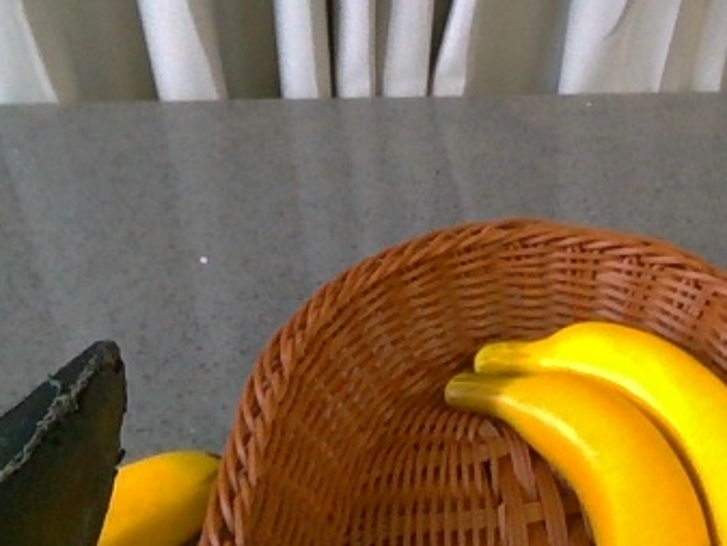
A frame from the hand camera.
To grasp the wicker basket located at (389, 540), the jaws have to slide left.
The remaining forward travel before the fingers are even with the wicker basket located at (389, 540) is 5.7 in.
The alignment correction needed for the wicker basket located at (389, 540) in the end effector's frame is 0.7 in left and 8.7 in down.
